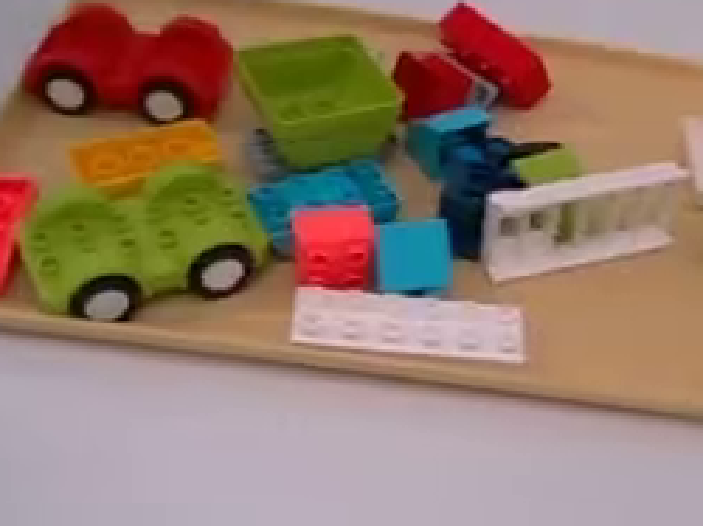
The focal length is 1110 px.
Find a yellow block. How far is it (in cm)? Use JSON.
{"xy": [113, 164], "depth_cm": 49.0}
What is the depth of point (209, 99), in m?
0.546
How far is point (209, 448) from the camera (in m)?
0.416
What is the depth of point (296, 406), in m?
0.438
